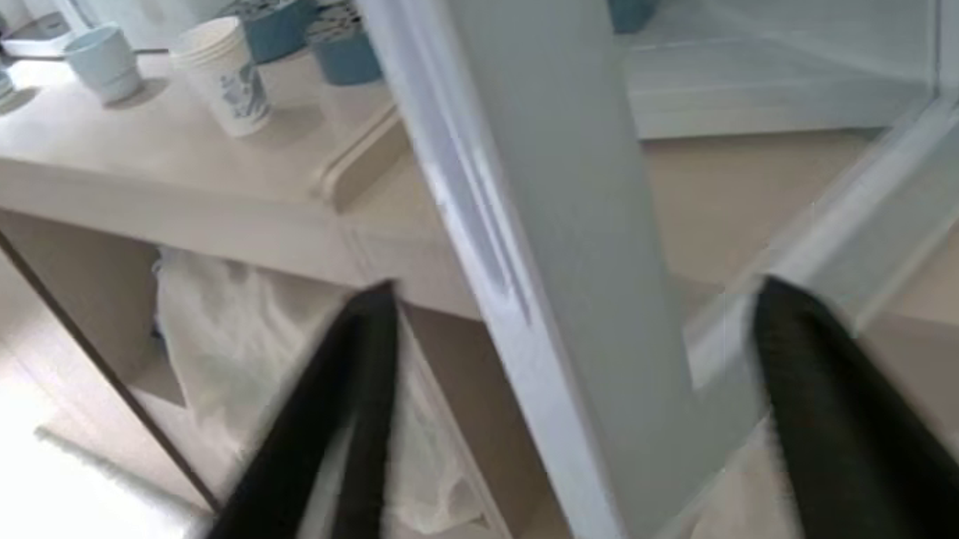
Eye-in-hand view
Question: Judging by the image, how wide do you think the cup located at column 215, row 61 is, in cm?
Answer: 6.6 cm

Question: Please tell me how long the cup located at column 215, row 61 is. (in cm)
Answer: 11.3 cm

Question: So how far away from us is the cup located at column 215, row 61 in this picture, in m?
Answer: 0.873 m

